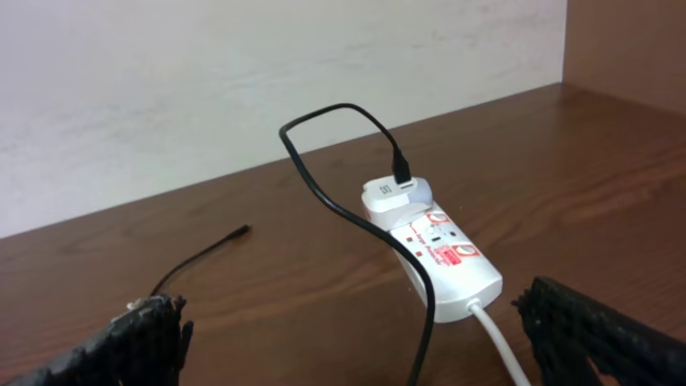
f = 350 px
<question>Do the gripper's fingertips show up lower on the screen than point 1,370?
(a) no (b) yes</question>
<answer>(a) no</answer>
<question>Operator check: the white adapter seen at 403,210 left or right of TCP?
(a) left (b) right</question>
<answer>(b) right</answer>
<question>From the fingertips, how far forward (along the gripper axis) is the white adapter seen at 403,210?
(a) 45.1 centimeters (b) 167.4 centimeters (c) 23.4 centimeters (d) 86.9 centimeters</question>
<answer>(c) 23.4 centimeters</answer>
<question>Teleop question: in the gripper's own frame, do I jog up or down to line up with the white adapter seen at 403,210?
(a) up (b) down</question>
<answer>(b) down</answer>
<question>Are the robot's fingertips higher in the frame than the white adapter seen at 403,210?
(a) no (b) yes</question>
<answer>(a) no</answer>
